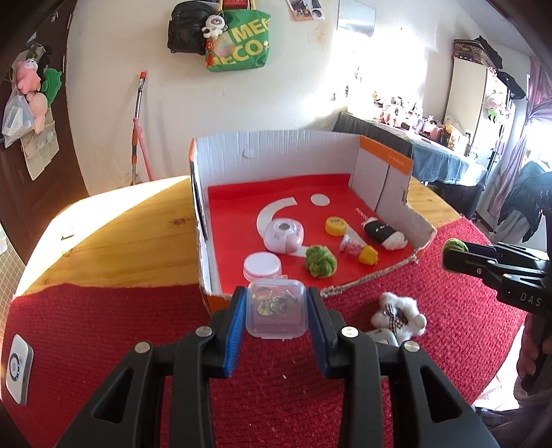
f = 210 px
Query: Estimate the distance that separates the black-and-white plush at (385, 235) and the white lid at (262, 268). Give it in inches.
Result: 6.4 in.
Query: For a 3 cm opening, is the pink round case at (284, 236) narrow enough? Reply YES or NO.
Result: NO.
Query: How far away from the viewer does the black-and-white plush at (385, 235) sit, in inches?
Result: 9.7 in.
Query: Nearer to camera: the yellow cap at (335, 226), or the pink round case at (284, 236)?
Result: The pink round case.
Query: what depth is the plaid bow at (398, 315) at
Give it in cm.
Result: 17.5 cm.
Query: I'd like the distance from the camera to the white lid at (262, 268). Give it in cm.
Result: 20.9 cm.
